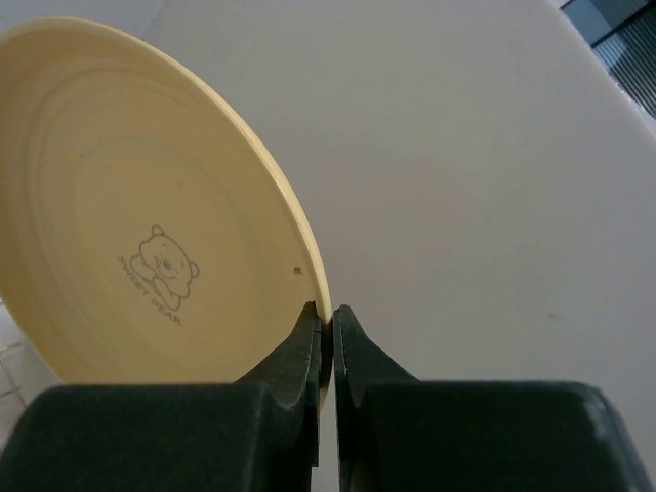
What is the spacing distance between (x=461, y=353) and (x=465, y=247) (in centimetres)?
10.6

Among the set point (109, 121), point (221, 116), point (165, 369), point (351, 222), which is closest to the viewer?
point (221, 116)

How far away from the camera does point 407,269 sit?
0.412 meters

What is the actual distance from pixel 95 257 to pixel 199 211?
0.239 ft

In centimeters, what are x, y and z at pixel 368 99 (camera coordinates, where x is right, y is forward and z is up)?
(3.4, 41.2, 15.5)

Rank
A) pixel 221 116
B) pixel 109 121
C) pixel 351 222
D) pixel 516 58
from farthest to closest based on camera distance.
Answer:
pixel 351 222 → pixel 516 58 → pixel 109 121 → pixel 221 116

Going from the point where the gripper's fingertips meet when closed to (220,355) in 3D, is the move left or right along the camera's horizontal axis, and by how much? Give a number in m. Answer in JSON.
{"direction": "left", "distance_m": 0.050}

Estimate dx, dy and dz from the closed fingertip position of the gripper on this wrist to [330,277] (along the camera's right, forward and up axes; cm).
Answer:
(-0.3, 29.6, -0.7)

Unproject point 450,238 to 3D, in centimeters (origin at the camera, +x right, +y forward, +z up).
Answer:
(11.1, 39.1, 1.2)

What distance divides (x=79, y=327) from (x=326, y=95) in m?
0.325

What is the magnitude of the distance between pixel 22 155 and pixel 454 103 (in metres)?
0.334

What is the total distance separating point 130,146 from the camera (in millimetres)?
161

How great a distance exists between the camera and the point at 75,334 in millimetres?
212

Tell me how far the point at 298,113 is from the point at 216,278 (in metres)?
0.319

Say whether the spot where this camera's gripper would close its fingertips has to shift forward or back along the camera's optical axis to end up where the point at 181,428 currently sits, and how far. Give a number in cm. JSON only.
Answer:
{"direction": "back", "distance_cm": 11.8}

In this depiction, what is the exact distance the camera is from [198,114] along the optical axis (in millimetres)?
142

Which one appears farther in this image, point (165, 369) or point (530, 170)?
point (530, 170)

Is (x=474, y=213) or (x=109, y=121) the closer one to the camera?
(x=109, y=121)

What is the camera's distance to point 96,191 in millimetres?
177

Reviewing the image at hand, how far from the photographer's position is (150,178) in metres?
0.164

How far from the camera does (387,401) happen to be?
0.034m

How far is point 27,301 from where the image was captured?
8.12 inches

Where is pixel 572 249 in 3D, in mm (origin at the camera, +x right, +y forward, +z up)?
(203, 343, 1)

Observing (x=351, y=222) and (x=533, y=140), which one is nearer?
(x=533, y=140)

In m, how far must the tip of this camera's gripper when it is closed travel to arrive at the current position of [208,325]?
0.066

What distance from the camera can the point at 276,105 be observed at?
1.487 feet

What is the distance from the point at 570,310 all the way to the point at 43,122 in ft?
1.282
